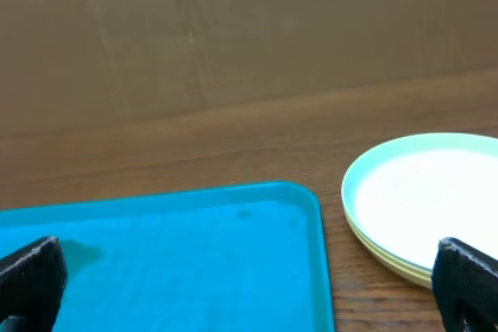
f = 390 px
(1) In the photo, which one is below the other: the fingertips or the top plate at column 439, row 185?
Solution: The fingertips.
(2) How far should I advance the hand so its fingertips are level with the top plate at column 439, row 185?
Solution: Around 232mm.
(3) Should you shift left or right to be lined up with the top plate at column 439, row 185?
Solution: Right.
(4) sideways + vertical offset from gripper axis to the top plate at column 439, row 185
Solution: Right: 179mm and down: 138mm.
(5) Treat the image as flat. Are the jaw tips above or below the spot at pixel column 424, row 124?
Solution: Below.
